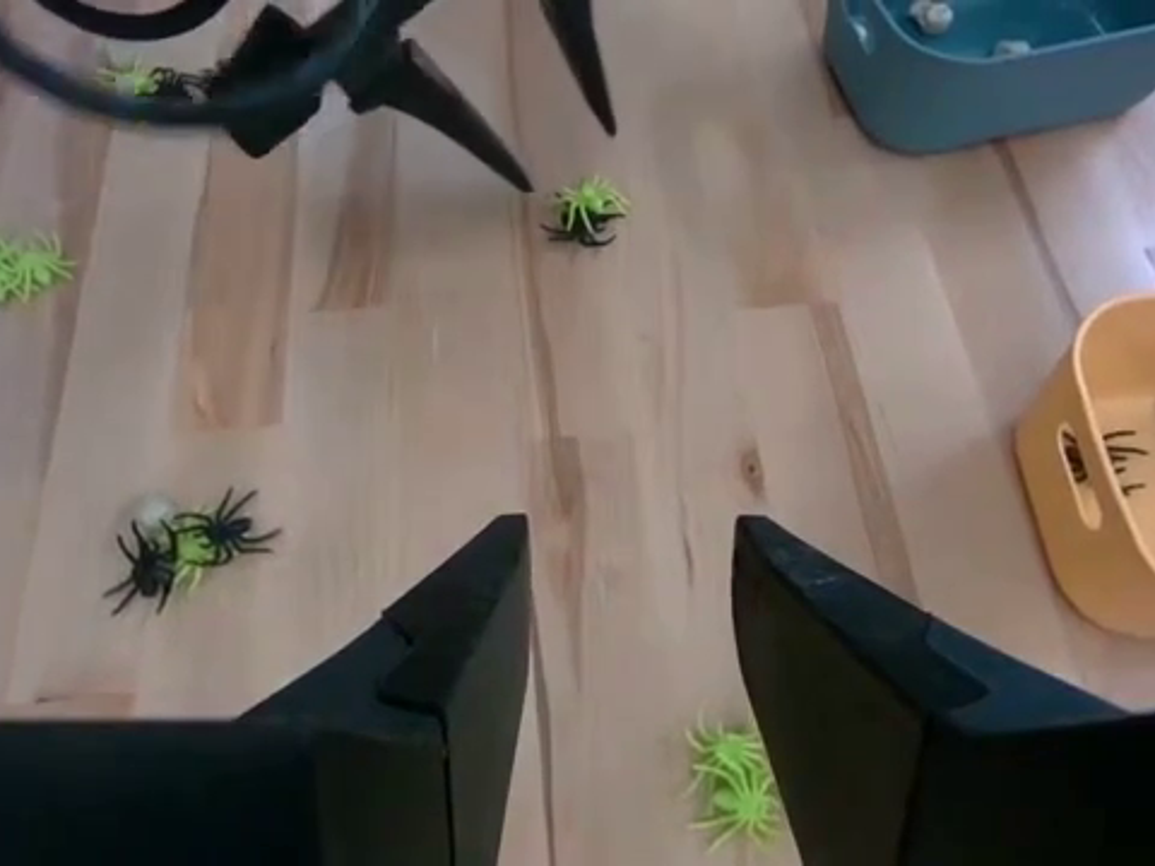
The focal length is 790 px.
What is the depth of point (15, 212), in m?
0.34
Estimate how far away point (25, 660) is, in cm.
25.9
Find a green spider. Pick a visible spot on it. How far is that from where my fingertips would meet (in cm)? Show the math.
Where the fingertips would meet: at (648, 559), depth: about 10.9 cm
Green spider: at (590, 203), depth: about 32.5 cm
Forward = object depth - fingertip depth = 32.5 - 10.9 = 21.6 cm
Right of the fingertips: about -0.3 cm
Down from the fingertips: about -11.1 cm
Total distance = sqrt(forward^2 + right^2 + down^2) = sqrt(21.6^2 + (-0.3)^2 + (-11.1)^2) = 24.3 cm
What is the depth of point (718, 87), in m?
0.36
